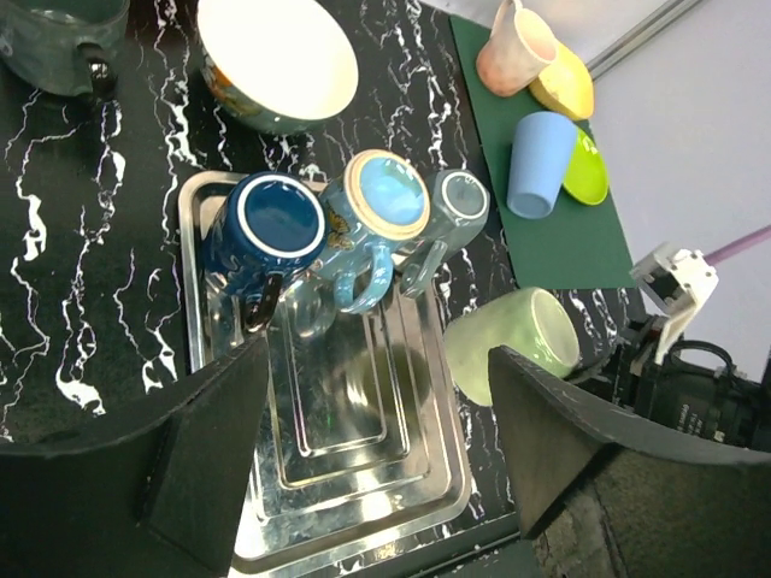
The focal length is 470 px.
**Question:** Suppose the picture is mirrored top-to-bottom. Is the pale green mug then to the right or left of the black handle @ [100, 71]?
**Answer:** right

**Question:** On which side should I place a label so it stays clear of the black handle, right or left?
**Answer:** right

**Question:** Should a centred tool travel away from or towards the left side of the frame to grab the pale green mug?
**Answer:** away from

